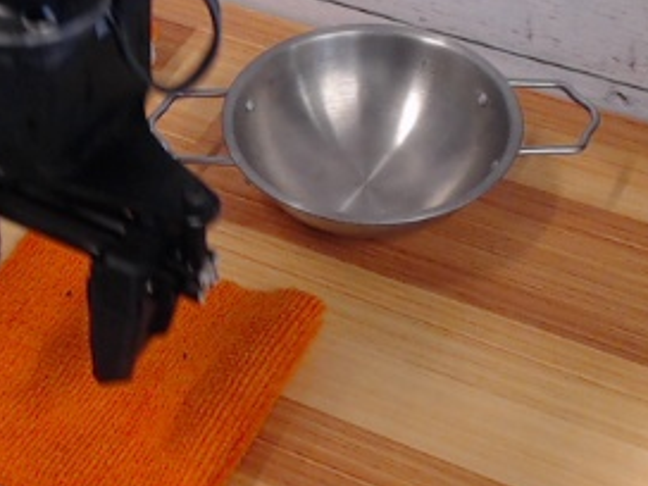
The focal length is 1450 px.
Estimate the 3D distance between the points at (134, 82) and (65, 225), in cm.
4.0
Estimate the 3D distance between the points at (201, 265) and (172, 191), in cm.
2.1
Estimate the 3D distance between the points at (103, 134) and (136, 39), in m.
0.025
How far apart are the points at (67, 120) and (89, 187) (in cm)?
1.7
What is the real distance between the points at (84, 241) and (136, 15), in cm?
5.9
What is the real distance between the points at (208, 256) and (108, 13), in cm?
6.4
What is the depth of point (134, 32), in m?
0.356
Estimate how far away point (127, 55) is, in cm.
35.7
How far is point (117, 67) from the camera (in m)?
0.355
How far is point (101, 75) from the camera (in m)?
0.348
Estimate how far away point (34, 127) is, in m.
0.340
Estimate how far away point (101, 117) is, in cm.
35.6
